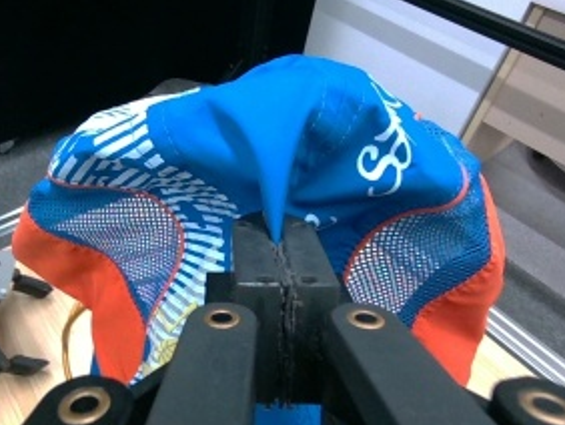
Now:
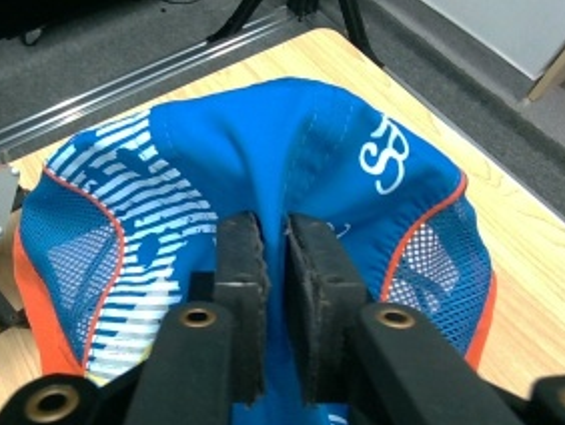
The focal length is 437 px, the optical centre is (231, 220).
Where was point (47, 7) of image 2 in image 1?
[21, 122]
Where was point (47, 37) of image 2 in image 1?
[18, 147]
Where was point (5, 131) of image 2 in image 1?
out of view
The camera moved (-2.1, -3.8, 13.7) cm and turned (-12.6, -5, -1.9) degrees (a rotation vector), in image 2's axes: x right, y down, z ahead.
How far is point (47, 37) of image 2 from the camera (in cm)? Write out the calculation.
Same point in image 1: (18, 147)
Lens distortion: small
With the camera's turn undone = (18, 147) rotated by (12.6, 5, 1.9) degrees = (56, 41)
Parallax in x = 56 - 47 = 9 px, too small to triangulate
Estimated depth ≈ 148.2 cm
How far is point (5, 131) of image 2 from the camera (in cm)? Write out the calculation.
Same point in image 1: out of view, so can't triangulate
Estimated depth ≈ 125.0 cm
